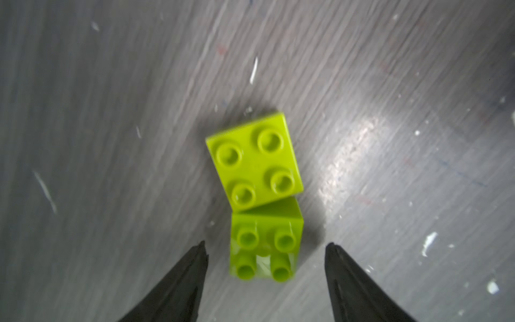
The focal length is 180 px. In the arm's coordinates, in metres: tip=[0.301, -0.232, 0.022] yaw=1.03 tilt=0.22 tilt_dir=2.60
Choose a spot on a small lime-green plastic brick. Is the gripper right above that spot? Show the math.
Small lime-green plastic brick: pixel (267, 217)
Where the gripper would land: (262, 256)
Error right in the image ≈ 0.002 m
Error up in the image ≈ 0.029 m
Image right, in the arm's axes = (cos(yaw), sin(yaw)) = (cos(1.03), sin(1.03)) = (0.515, 0.857)
Image up, in the arm's axes = (-sin(yaw), cos(yaw)) = (-0.857, 0.515)
Move = error right · image right + error up · image up = 0.002 · (0.515, 0.857) + 0.029 · (-0.857, 0.515) = (-0.024, 0.017) m
Goal = tip + move = (0.301, -0.232) + (-0.024, 0.017) = (0.277, -0.215) m
Distance to move = √((-0.024)² + 0.017²) = 0.029 m
Lined up (within 0.02 m)? 0.029 ≥ 0.02, so no
